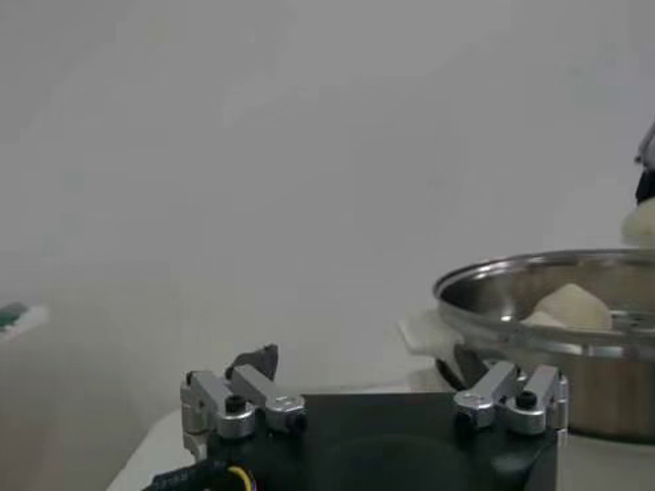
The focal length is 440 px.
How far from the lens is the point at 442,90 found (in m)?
0.651

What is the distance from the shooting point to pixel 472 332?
338 millimetres

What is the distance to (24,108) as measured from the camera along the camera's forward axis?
0.638 meters

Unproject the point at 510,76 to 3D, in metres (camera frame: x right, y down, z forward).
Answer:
(0.276, -0.254, 0.649)

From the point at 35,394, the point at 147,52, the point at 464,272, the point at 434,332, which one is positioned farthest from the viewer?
the point at 35,394

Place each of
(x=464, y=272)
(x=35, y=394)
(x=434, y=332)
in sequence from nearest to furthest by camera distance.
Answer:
(x=434, y=332)
(x=464, y=272)
(x=35, y=394)

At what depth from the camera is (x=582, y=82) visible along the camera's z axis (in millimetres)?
650

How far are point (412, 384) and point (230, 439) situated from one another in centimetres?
30.6

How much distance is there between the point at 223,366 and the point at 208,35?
499mm

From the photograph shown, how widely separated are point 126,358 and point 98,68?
434 millimetres

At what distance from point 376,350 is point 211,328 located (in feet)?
0.875

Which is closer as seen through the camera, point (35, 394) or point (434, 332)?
point (434, 332)

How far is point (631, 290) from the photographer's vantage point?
0.475 m

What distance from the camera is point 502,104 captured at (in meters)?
0.655

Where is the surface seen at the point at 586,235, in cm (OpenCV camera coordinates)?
(41.4, -1.6, 68.1)

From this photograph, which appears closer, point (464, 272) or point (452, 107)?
point (464, 272)

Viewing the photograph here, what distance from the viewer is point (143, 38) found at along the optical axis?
24.82 inches

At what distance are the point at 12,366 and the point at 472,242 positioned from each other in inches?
29.44

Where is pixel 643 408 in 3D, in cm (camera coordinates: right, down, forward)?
(19.5, 10.1, 25.9)

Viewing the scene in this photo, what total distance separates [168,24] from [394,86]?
1.095 feet

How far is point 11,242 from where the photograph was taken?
0.666 m

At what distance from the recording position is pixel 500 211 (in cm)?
67.8

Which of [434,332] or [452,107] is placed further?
[452,107]
